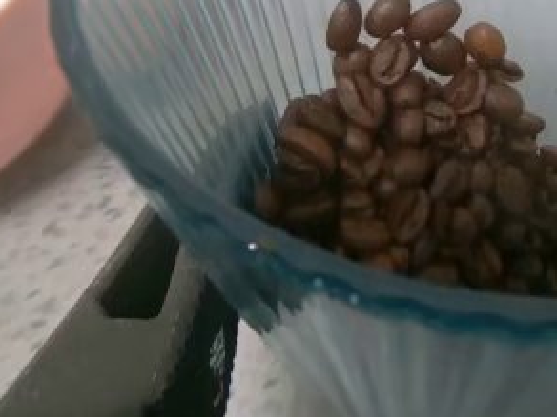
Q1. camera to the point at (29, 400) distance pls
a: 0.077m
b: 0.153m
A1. a

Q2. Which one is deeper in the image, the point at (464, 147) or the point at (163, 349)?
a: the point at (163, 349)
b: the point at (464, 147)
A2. b

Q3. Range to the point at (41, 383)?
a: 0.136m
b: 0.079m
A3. b

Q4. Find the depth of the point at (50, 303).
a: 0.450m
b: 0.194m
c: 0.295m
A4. b

